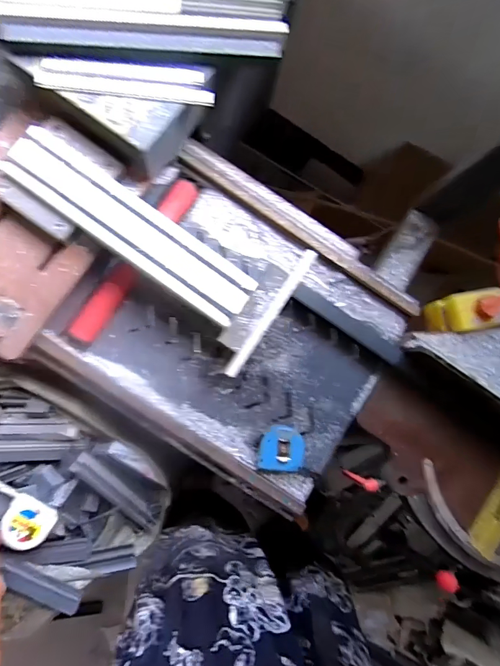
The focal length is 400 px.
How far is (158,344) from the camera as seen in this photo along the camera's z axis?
625 mm

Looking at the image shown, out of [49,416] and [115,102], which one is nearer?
[115,102]

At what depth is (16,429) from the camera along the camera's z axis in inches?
25.99

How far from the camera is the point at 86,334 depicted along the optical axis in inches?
23.89

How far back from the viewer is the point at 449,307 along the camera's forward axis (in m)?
0.699

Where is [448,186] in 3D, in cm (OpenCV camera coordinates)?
(32.1, -23.8, 65.1)

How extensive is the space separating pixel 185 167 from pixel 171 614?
0.605 meters

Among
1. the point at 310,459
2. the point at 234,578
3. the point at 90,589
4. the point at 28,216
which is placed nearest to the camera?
the point at 234,578

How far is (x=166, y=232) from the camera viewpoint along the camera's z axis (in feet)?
1.842

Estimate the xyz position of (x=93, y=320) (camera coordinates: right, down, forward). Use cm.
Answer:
(-23.9, -1.9, 61.3)

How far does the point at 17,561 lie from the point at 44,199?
1.744ft

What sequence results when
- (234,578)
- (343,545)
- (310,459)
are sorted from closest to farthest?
(234,578) → (310,459) → (343,545)

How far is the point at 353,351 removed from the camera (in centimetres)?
65.9

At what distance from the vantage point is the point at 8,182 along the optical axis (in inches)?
21.52

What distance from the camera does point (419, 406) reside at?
0.652m

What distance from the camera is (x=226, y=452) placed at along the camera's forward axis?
0.610 meters

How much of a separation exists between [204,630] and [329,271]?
0.505m

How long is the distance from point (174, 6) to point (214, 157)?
203mm

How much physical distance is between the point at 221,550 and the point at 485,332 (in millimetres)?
550

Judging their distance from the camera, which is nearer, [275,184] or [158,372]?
[158,372]

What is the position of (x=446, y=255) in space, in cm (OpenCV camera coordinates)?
(50.6, -19.9, 103.2)

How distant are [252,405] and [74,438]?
307 millimetres

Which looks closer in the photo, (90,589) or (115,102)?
(115,102)
